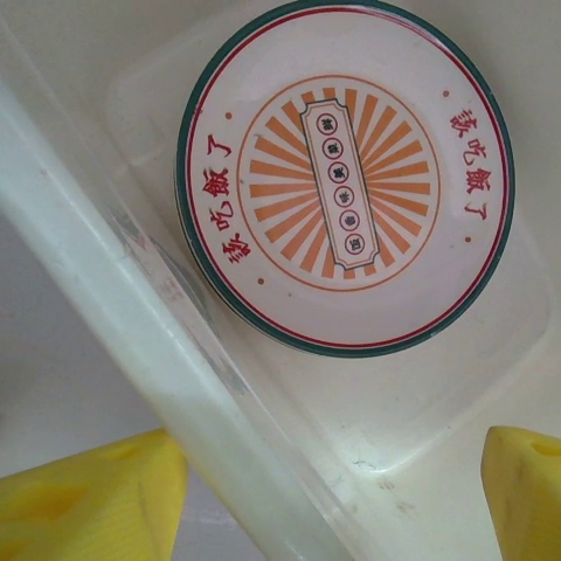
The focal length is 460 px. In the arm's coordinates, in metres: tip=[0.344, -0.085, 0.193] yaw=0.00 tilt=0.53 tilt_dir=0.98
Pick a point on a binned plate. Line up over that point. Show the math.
Binned plate: pixel (345, 170)
Where the gripper would land: (238, 339)
Gap right in the picture ≈ 0.054 m
Gap up in the picture ≈ 0.090 m
Picture right, in the arm's axes = (cos(yaw), sin(yaw)) = (cos(0.00), sin(0.00)) = (1.000, 0.000)
Picture up, in the arm's axes = (-sin(yaw), cos(yaw)) = (0.000, 1.000)
Move = gap right · picture right + gap up · picture up = 0.054 · (1.000, 0.000) + 0.090 · (0.000, 1.000) = (0.054, 0.090) m
New position = tip + move = (0.344, -0.085) + (0.054, 0.090) = (0.398, 0.005) m
Length of the move = √(0.054² + 0.090²) = 0.105 m
Lined up before moving (within 0.02 m)? 0.105 ≥ 0.02, so no
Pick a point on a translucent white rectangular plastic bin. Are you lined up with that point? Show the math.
Translucent white rectangular plastic bin: pixel (338, 458)
Where the gripper would land: (238, 339)
Gap right in the picture ≈ 0.059 m
Gap up in the picture ≈ -0.077 m
Picture right, in the arm's axes = (cos(yaw), sin(yaw)) = (cos(0.00), sin(0.00)) = (1.000, 0.000)
Picture up, in the arm's axes = (-sin(yaw), cos(yaw)) = (0.000, 1.000)
Move = gap right · picture right + gap up · picture up = 0.059 · (1.000, 0.000) + (-0.077) · (0.000, 1.000) = (0.059, -0.077) m
New position = tip + move = (0.344, -0.085) + (0.059, -0.077) = (0.403, -0.162) m
Length of the move = √(0.059² + (-0.077)²) = 0.097 m
Lined up (within 0.02 m)? 0.097 ≥ 0.02, so no
